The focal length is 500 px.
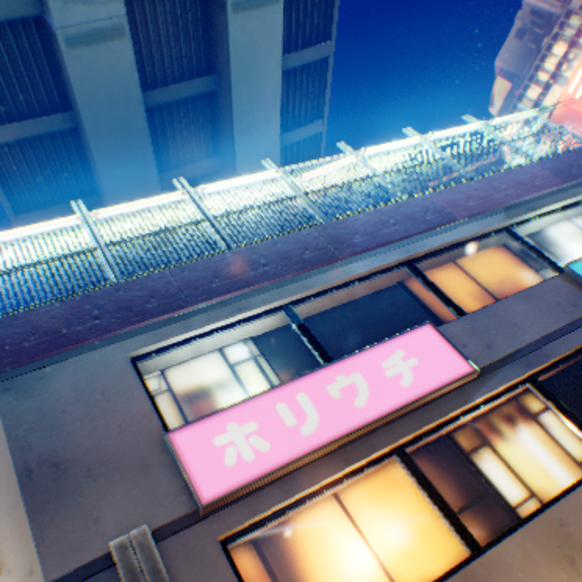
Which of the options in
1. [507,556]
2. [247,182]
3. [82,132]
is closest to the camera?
[507,556]

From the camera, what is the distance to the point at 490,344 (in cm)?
832

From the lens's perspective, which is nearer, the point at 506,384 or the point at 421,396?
the point at 421,396

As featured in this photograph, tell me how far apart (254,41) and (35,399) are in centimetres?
1552

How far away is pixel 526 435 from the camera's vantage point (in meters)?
7.87

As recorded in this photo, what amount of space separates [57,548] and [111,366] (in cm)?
252

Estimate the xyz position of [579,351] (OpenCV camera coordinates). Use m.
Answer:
(4.83, 1.07, 8.64)

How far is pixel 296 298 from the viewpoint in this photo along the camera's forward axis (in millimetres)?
8635

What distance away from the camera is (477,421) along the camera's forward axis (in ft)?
26.1

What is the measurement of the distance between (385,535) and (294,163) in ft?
69.3

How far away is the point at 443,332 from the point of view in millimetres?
8384

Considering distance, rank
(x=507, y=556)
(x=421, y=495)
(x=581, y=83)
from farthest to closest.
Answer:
1. (x=581, y=83)
2. (x=421, y=495)
3. (x=507, y=556)

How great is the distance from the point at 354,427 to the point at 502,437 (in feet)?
8.90

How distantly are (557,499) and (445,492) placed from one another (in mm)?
1399

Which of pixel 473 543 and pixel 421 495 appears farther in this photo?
pixel 421 495

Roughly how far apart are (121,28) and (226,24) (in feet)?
11.8

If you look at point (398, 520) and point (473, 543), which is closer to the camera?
point (473, 543)

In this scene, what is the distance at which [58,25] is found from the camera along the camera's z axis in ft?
47.6

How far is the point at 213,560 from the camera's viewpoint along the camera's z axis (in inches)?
210

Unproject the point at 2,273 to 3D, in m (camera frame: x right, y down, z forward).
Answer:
(-4.85, -0.26, 8.18)

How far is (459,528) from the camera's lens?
20.1 ft

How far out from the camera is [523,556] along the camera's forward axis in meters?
5.88

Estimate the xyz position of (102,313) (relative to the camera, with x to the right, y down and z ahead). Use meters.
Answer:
(-2.96, 0.39, 7.68)
